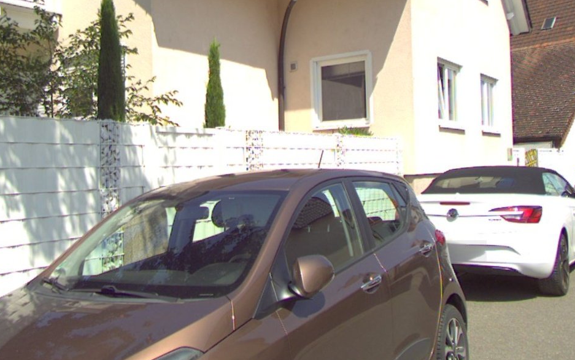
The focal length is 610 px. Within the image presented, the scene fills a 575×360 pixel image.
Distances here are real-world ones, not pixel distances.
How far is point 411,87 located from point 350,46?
1447 mm

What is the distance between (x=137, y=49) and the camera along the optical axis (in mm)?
9844

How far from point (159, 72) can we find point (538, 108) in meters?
17.6

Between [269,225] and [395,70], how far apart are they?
306 inches

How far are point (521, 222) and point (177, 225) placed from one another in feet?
14.7

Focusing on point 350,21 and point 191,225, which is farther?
point 350,21

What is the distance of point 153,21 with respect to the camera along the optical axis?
971 cm

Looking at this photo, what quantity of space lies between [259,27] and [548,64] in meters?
17.6

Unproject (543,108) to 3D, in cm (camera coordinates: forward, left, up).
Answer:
(2358, -873, 245)

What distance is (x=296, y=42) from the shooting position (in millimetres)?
12875

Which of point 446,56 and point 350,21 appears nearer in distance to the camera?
point 350,21

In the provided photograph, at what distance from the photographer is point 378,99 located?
12090 millimetres

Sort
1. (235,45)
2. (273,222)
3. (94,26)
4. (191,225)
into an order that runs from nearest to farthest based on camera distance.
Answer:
(191,225), (273,222), (94,26), (235,45)

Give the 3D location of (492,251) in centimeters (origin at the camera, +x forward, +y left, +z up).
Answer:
(743, -221, -75)

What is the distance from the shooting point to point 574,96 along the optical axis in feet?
76.9

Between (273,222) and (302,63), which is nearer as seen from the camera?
(273,222)

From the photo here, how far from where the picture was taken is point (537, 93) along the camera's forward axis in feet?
81.1

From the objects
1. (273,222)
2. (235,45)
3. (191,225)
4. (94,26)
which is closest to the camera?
(191,225)

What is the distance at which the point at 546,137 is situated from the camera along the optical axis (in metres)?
22.1

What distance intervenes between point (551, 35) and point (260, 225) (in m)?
26.8

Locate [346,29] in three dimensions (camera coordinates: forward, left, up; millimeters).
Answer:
(12341, -1112, 2848)

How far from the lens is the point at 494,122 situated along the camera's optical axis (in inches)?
679

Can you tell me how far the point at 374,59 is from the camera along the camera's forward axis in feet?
39.7
